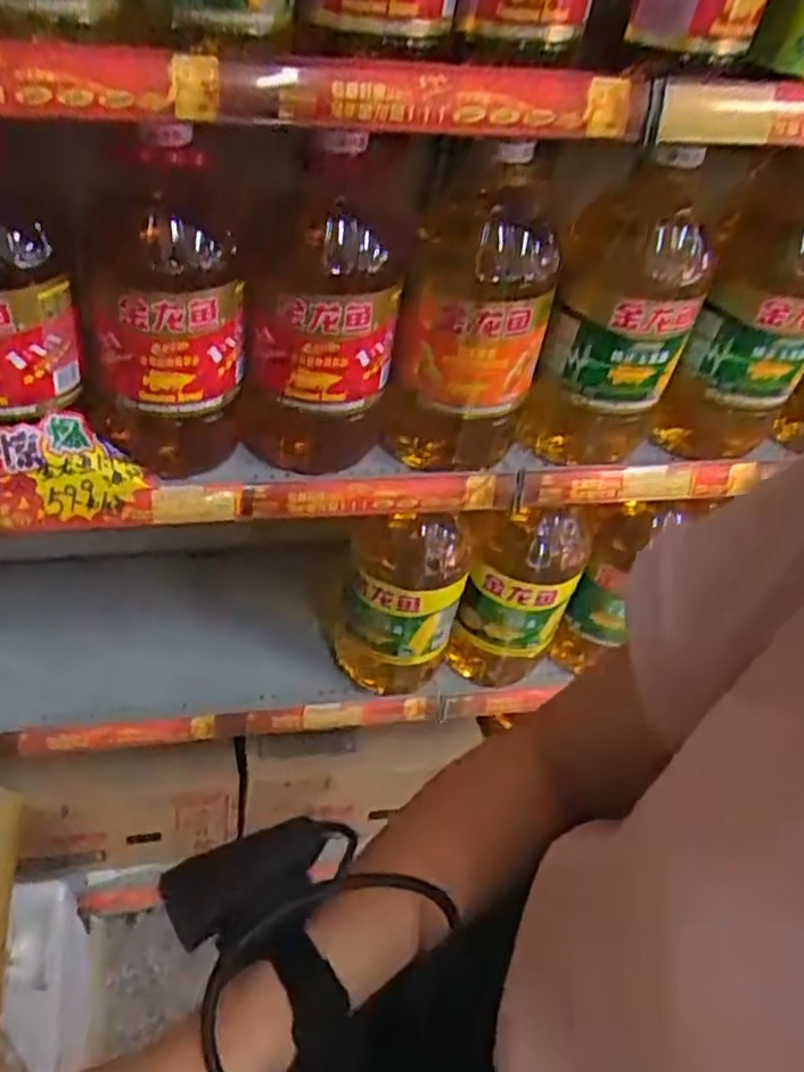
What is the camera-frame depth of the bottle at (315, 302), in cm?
79.9
